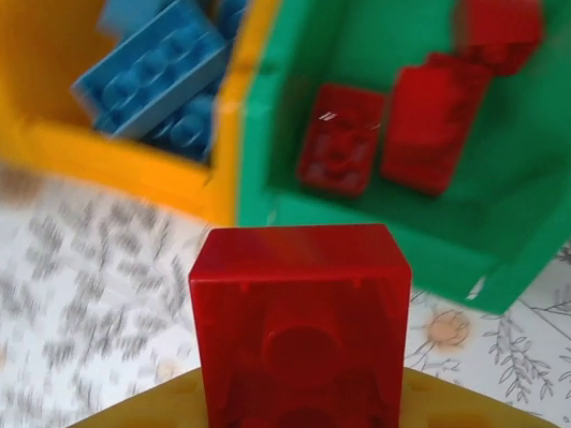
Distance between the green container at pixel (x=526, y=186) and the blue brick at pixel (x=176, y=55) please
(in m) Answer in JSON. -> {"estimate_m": 0.163}
